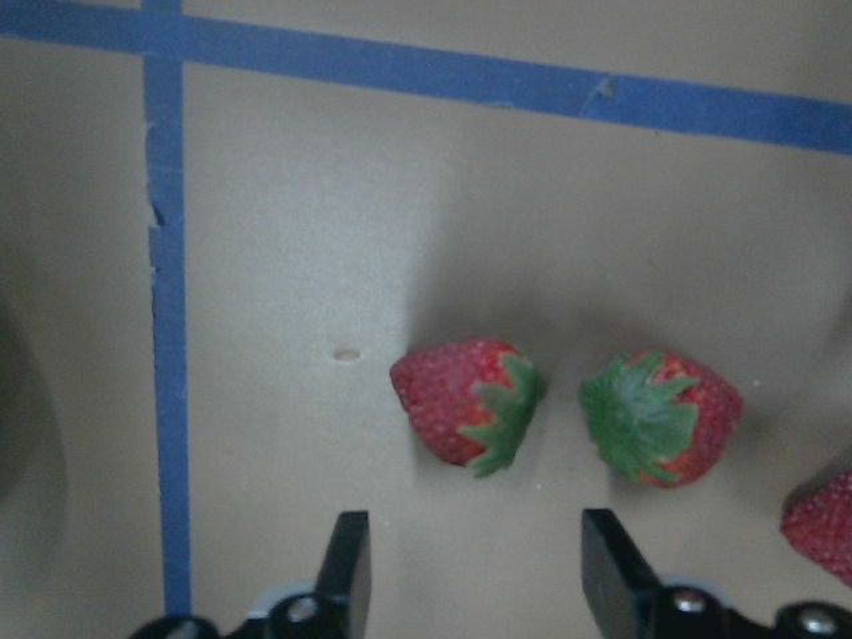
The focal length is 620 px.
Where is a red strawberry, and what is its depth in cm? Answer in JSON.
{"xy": [469, 393], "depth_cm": 13.3}
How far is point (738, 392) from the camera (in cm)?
14.4
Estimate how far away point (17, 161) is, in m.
0.156
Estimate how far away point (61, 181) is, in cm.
15.7
